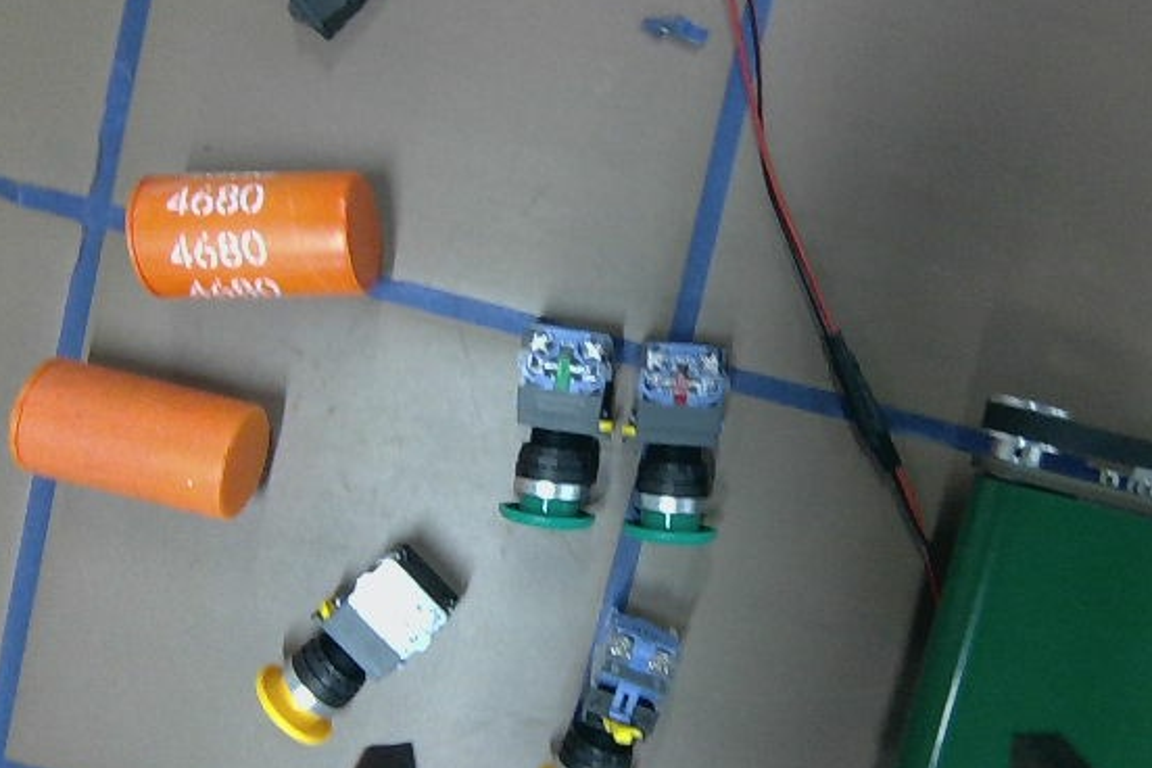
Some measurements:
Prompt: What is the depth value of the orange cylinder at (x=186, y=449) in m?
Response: approx. 0.359m

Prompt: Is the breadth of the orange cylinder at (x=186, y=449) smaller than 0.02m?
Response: no

